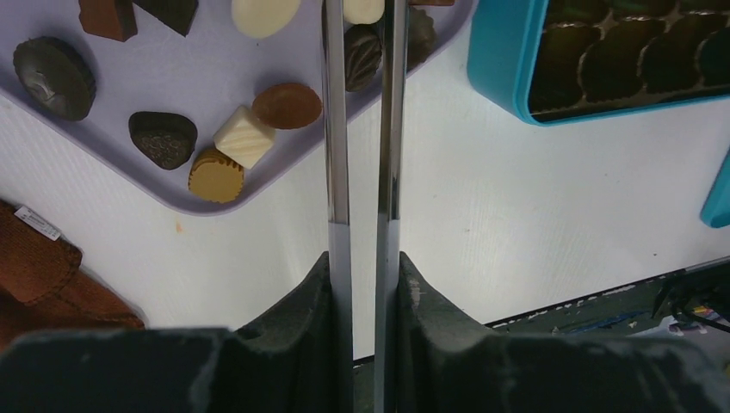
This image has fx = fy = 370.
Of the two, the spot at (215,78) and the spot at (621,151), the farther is the spot at (621,151).
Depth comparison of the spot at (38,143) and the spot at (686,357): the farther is the spot at (38,143).
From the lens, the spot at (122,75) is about 0.184 m away.
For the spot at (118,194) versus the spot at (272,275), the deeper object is the spot at (272,275).
